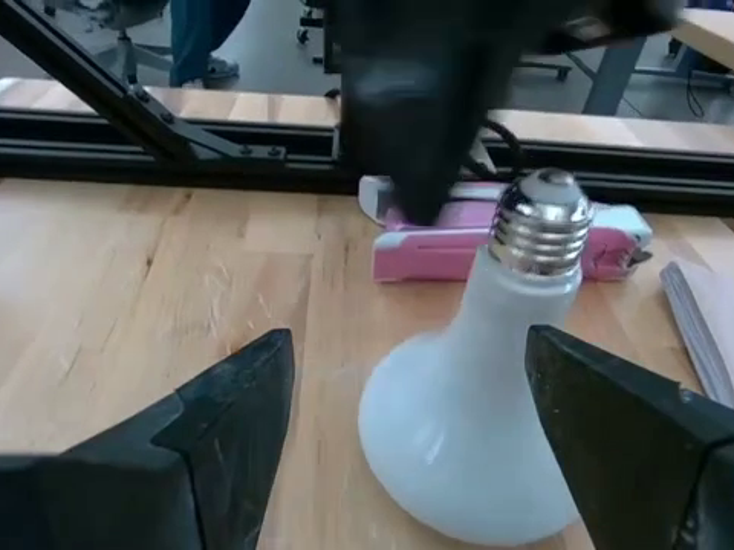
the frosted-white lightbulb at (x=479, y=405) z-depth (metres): 0.160
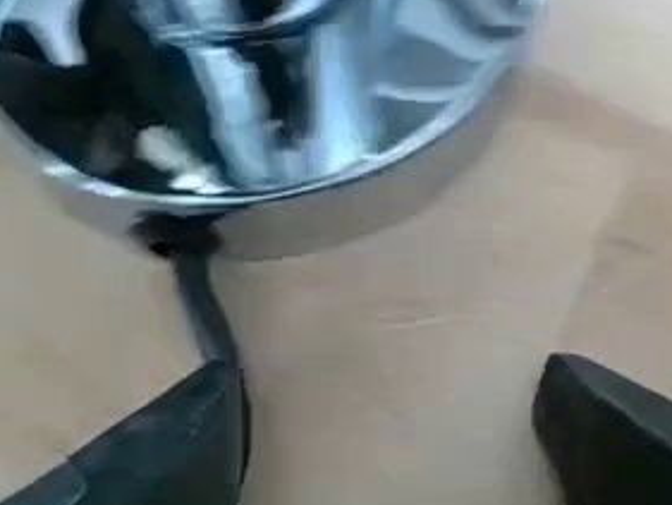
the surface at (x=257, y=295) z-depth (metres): 0.117
